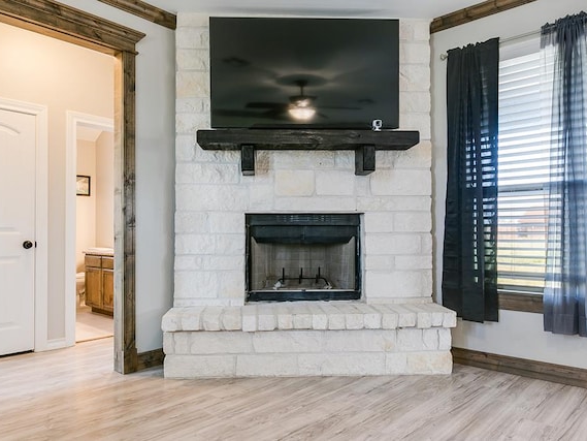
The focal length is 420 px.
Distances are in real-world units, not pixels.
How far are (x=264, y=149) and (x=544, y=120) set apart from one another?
74.0 inches

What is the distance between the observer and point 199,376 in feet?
8.98

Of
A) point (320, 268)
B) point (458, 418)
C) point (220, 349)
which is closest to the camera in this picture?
point (458, 418)

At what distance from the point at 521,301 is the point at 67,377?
3113mm

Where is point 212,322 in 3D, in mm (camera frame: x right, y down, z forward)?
(-530, 662, 2706)

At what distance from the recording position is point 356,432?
2.01 meters

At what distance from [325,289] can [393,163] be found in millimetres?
1090

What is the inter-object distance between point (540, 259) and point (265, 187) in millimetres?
1940

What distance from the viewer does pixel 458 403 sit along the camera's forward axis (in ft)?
7.80

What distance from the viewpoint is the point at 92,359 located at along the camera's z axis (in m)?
3.20

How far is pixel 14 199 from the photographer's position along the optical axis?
3392 millimetres

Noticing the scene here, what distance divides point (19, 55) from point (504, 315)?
4316 millimetres

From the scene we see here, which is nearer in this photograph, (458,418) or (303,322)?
(458,418)

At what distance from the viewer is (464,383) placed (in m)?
2.70

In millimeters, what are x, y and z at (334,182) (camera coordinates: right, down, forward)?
(308, -287, 3154)

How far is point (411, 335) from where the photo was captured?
9.40 feet

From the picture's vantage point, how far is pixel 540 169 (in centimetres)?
284

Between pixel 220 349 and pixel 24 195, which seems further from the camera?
pixel 24 195

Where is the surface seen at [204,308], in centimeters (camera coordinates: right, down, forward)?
(-63, 62, 295)

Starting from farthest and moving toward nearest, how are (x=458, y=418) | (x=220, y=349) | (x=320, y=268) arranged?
(x=320, y=268) → (x=220, y=349) → (x=458, y=418)

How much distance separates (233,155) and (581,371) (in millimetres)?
2687

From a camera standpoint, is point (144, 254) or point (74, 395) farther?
point (144, 254)

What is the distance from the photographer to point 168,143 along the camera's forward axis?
3133 mm
